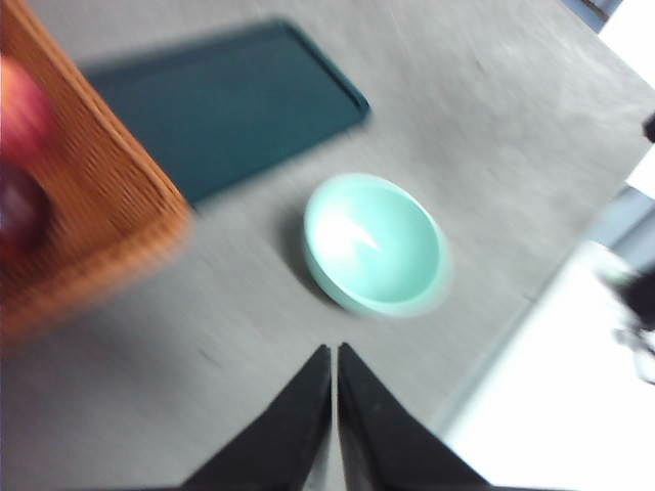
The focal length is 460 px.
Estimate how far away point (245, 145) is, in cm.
44.1
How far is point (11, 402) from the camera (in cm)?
28.5
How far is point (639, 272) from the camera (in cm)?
51.7
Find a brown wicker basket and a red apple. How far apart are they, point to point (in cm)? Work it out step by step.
Brown wicker basket: pixel (121, 214), depth ≈ 34.6 cm
Red apple: pixel (26, 118), depth ≈ 30.3 cm
Gap in the image plane ≈ 7.3 cm
Depth gap = 34.6 − 30.3 = 4.3 cm
Straight-line distance = √(gap in the image plane² + depth gap²) = √(7.3² + 4.3²) = 8.5 cm
